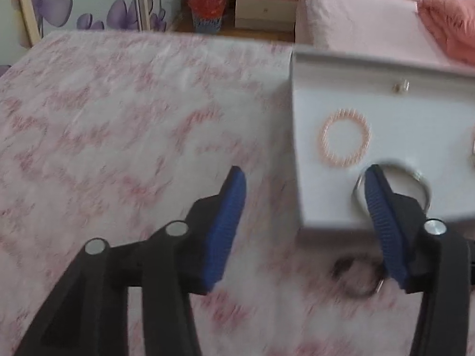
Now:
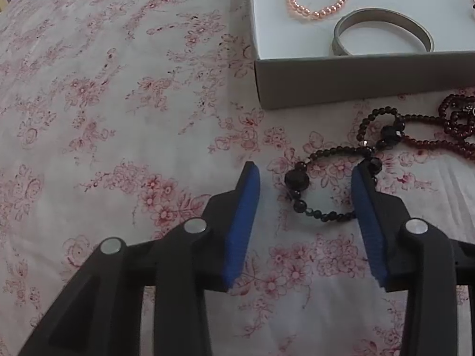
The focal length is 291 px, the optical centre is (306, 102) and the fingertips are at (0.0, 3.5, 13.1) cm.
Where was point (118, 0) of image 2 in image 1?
[163, 97]
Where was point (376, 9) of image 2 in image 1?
[391, 162]
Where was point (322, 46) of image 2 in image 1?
[344, 195]
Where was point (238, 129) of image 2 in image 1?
[277, 259]
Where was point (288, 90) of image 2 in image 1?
[319, 240]
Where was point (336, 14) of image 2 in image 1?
[358, 162]
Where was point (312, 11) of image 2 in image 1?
[339, 158]
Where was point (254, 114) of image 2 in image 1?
[289, 248]
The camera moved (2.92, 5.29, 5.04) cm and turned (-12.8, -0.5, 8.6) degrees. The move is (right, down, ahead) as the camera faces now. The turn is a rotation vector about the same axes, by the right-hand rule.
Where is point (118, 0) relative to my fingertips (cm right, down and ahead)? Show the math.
Match in image 1: (163, 97)
Lens distortion: too large to triangulate
Depth by eye ≈ 22.6 cm
Right of the camera ≈ -18.2 cm
Down from the camera ≈ -9.8 cm
Offset = (right, down, depth) − fingertips = (-18.2, -9.8, 22.6) − (0.0, 3.5, 13.1) = (-18.2, -13.3, 9.5) cm
If I closed now, would that point be between the fingertips? no
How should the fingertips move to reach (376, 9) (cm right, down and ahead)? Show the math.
Match in image 1: (391, 162)
Lens distortion: too large to triangulate
Depth by eye ≈ 19.7 cm
Right of the camera ≈ 5.0 cm
Down from the camera ≈ -6.7 cm
Offset = (right, down, depth) − fingertips = (5.0, -6.7, 19.7) − (0.0, 3.5, 13.1) = (5.0, -10.2, 6.6) cm
If I closed now, would that point be between the fingertips? no
